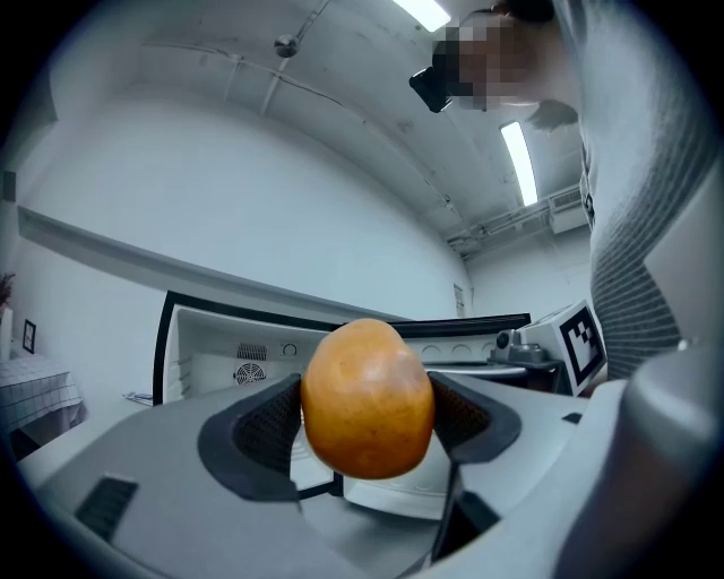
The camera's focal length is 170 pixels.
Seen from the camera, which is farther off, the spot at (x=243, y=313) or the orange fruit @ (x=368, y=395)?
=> The spot at (x=243, y=313)
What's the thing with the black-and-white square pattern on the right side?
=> It's a white box-like object with a fiducial-style marker on it.
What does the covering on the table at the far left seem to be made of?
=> Fabric, by the look of it
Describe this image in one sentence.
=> A gripper holds a round orange fruit in front of an open white appliance-like compartment in a white room, with a person in a striped top standing on the right.
